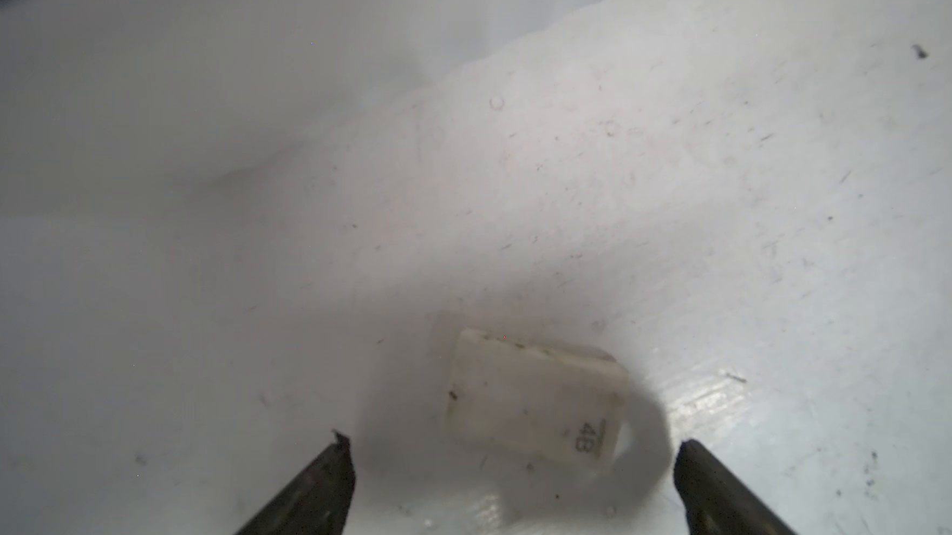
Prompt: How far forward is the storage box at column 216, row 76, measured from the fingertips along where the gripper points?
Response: Around 39 mm

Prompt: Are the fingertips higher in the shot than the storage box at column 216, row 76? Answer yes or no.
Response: No

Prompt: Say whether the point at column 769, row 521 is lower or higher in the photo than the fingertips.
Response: Lower

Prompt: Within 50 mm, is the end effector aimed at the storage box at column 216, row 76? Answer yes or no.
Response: No

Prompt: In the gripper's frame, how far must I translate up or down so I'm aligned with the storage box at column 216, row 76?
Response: Up by 83 mm

